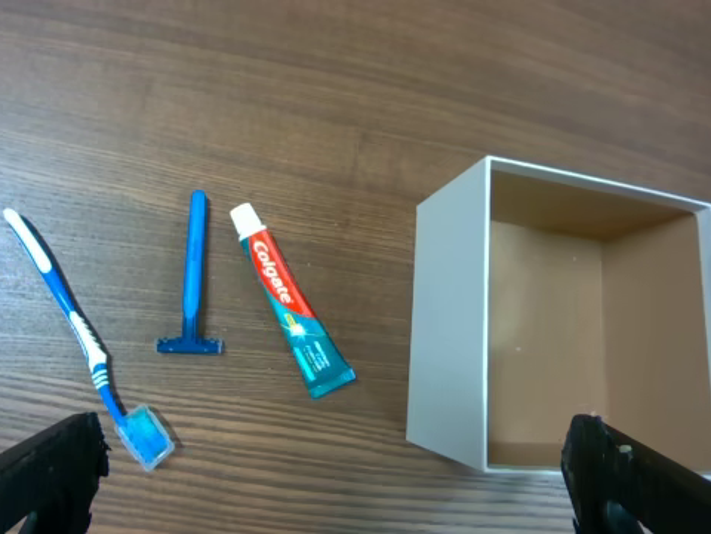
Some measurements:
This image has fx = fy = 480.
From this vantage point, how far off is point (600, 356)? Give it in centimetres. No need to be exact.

Maybe 42 cm.

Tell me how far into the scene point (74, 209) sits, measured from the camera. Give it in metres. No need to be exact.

Approximately 0.32 m.

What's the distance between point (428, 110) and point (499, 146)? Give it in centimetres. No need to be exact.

Around 7 cm.

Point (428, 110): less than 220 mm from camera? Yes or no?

No

